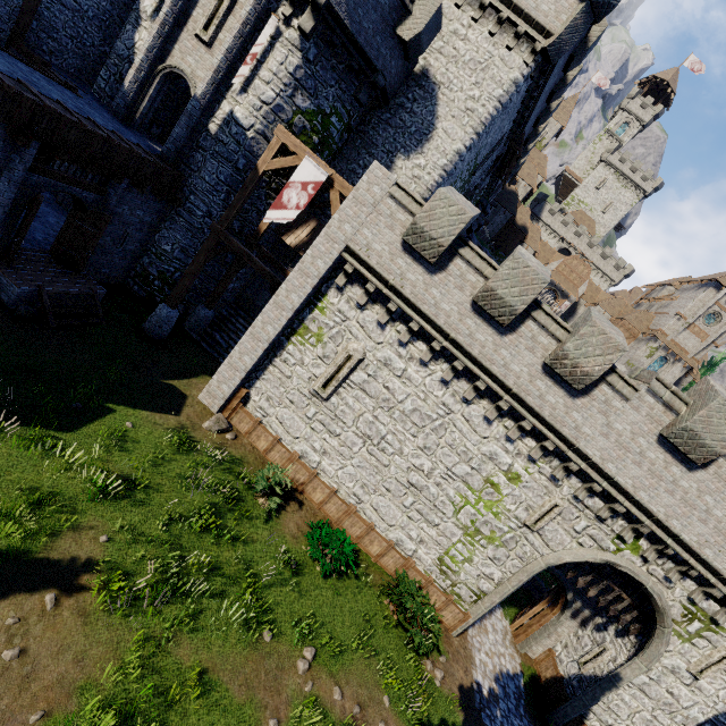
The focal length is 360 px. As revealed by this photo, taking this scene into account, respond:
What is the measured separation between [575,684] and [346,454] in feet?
41.8

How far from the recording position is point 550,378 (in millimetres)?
11617

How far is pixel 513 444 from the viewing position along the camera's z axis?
41.5 ft

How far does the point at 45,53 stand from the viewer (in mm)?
14750

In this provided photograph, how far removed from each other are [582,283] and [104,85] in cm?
5680

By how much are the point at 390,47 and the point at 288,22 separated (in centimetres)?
408

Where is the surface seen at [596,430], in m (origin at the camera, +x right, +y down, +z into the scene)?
(7.42, 2.15, 11.55)

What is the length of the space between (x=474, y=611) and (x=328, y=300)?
12895mm

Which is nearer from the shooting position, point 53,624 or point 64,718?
point 64,718

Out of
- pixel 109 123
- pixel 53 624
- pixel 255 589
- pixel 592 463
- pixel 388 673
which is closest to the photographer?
pixel 53 624

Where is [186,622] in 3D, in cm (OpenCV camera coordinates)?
(-391, 574, 804)

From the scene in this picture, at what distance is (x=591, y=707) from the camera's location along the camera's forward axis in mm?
13508

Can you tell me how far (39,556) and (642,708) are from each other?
1958cm

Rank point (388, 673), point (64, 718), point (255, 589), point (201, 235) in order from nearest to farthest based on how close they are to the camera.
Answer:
1. point (64, 718)
2. point (255, 589)
3. point (388, 673)
4. point (201, 235)

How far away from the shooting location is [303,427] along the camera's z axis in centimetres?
1413

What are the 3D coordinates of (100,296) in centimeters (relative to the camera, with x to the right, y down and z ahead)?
(-1018, -257, 1408)

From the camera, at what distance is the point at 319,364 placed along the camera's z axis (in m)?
13.6

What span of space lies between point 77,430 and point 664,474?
1726 centimetres

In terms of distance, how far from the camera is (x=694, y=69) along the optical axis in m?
66.2

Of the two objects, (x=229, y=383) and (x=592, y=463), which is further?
(x=229, y=383)

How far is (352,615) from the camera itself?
11.5 metres

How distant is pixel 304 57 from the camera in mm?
14273

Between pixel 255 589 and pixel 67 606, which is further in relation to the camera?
pixel 255 589
